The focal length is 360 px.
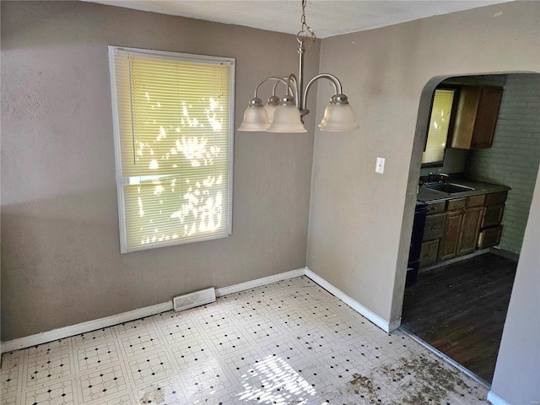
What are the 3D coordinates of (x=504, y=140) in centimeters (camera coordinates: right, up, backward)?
(279, 74, -424)

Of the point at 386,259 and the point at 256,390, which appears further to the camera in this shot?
the point at 386,259

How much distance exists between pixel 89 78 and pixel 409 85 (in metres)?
2.14

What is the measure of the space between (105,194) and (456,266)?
370cm

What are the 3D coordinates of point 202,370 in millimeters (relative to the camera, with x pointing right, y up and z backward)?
(-446, -1120, -2373)

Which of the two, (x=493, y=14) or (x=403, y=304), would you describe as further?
(x=403, y=304)

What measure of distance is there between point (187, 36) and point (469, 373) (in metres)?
3.06

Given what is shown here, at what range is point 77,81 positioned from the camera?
7.52 ft

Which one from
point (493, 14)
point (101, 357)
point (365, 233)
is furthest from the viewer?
point (365, 233)

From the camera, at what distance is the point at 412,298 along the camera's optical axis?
3.35 metres

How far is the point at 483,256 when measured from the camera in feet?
14.2

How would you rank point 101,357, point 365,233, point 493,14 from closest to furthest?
point 493,14, point 101,357, point 365,233

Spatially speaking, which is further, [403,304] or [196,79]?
[403,304]

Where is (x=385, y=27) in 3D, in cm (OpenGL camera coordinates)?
(83, 127, -258)

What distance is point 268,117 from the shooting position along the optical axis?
180 cm

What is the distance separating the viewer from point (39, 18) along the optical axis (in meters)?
2.12

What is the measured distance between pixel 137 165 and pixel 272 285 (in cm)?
172

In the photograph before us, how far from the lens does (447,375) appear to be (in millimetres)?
2406

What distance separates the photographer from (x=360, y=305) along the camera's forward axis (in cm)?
311

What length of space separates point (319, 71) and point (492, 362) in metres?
2.69

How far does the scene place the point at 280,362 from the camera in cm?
248

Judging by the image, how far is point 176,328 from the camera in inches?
110

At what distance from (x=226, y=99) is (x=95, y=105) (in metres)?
0.94
